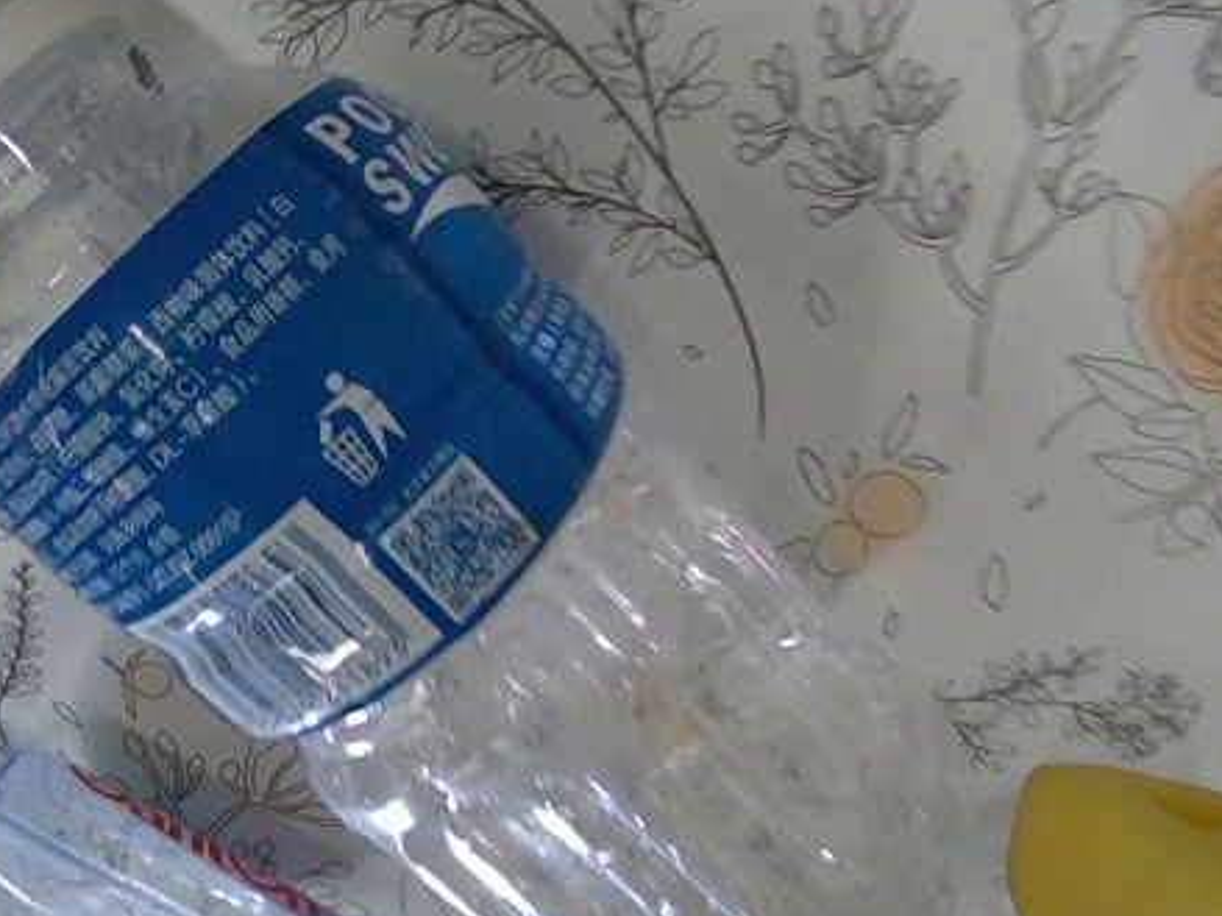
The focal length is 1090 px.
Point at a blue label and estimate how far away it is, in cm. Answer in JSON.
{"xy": [296, 441], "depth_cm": 9.6}
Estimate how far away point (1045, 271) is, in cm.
15.9
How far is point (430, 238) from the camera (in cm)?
10.1
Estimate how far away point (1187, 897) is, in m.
0.073
